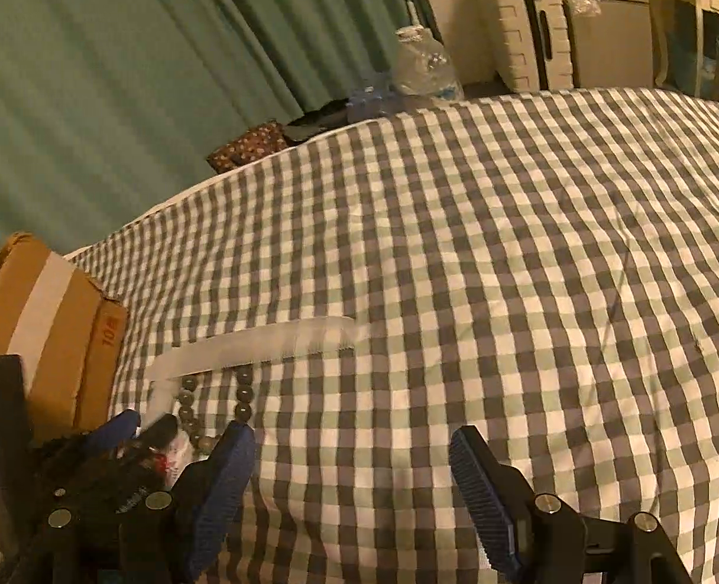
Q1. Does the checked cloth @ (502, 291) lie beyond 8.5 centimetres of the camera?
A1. yep

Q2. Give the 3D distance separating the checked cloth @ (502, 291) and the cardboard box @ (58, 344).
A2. 32.8 centimetres

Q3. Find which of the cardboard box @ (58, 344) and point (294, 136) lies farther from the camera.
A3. point (294, 136)

